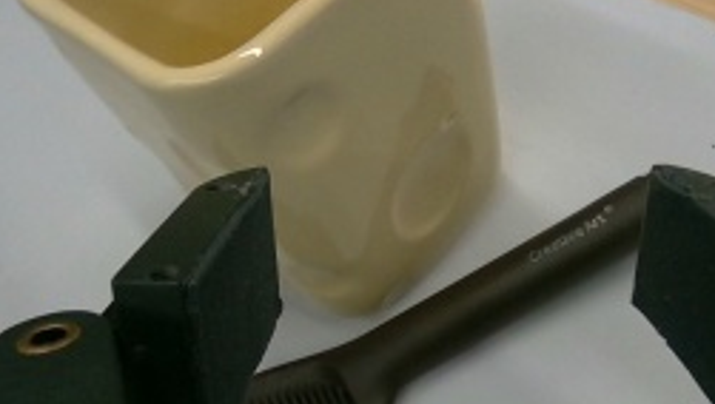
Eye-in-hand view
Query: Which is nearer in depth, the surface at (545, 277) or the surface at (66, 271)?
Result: the surface at (545, 277)
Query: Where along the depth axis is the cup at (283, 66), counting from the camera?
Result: 11.5cm
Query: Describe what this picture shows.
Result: Two dark gripper jaws are in front of a glossy cream-coloured container and a dark comb-like object with a long handle, all over a pale surface.
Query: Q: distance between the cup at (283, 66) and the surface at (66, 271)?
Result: 17.0cm
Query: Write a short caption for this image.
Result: A gripper near a dark handled object and a cream ceramic-looking container.
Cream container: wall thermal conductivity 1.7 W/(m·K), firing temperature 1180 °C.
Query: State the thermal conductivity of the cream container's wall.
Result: The thermal conductivity of the cream container's wall is 1.7 W/(m·K).
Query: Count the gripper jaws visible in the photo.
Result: Two
